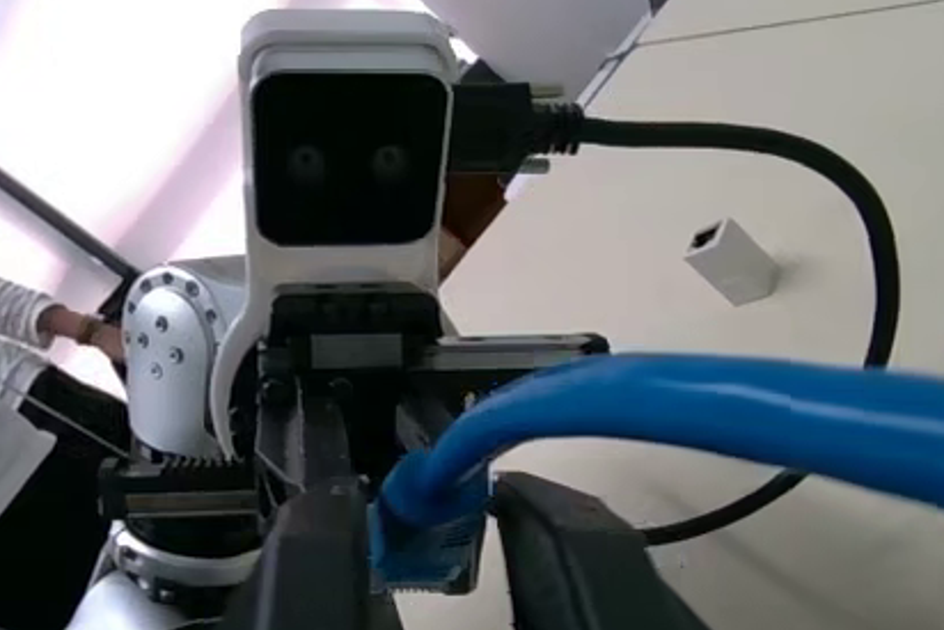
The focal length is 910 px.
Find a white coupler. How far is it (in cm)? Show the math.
Pixel: (734, 260)
Edges: (712, 285), (755, 240)
Size in the image = sqrt((755 - 712)^2 + (285 - 240)^2) = 62 px
Physical size: about 2.4 cm
Distance = focal length * physical size / size in the image = 910 * 2.4 / 62 = 35.2 cm
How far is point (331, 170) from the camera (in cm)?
18.6
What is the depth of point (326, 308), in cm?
18.6
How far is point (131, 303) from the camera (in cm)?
30.5
